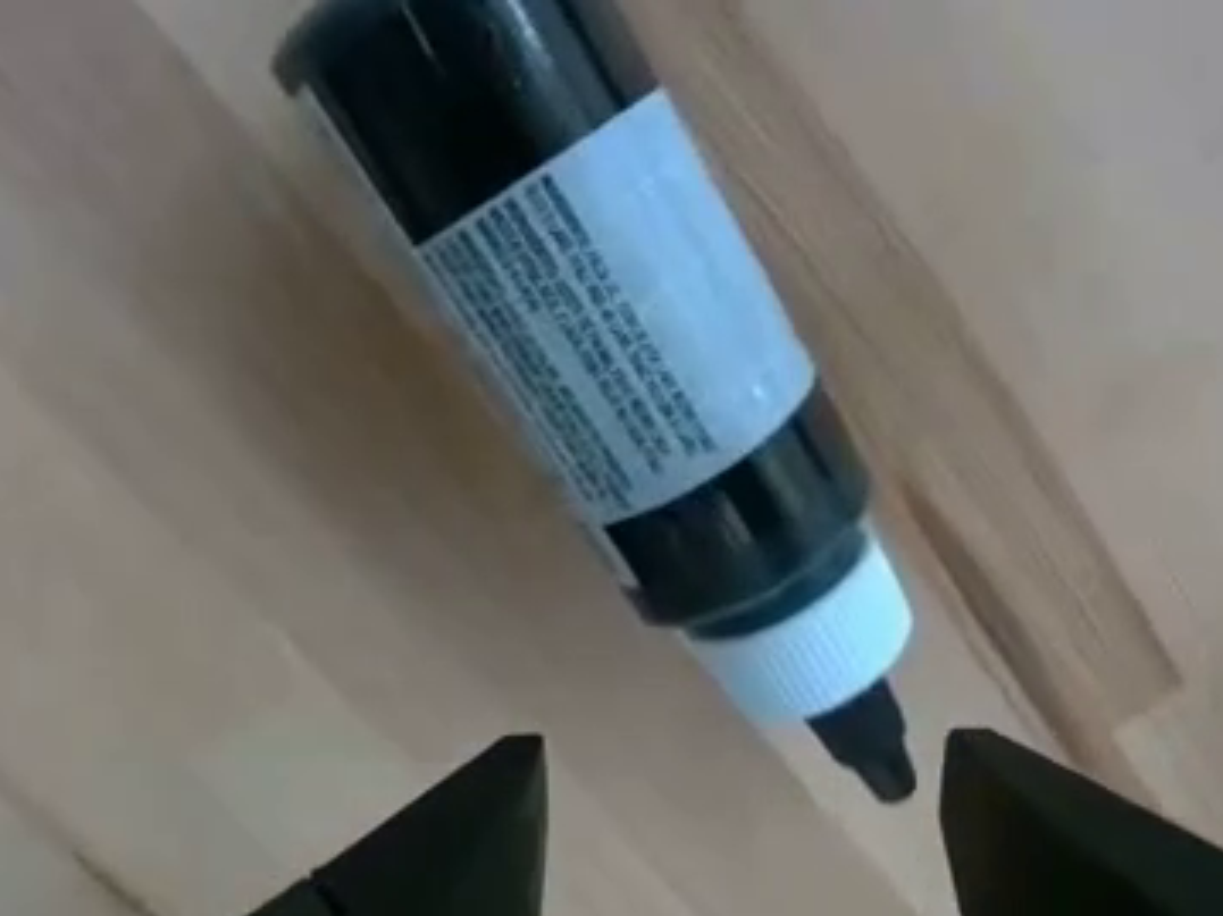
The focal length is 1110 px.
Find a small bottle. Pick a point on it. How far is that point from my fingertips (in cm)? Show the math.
Where the fingertips would meet: at (775, 793), depth: about 10.9 cm
Small bottle: at (492, 103), depth: about 10.6 cm
Ahead = object depth - fingertip depth = 10.6 - 10.9 = -0.3 cm
Right of the fingertips: about -2.7 cm
Down from the fingertips: about -6.7 cm
Total distance = sqrt(ahead^2 + right^2 + down^2) = sqrt((-0.3)^2 + (-2.7)^2 + (-6.7)^2) = 7.2 cm
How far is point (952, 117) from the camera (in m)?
0.142
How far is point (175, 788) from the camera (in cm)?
16.9
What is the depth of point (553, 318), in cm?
11.6
